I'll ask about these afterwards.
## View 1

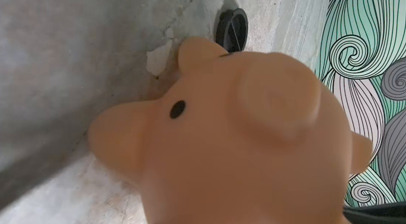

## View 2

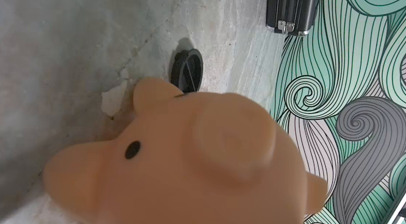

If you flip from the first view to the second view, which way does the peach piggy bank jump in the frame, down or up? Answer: Down
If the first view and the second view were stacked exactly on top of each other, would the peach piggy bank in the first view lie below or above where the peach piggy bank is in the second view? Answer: Above
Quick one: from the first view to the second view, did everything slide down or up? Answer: Down
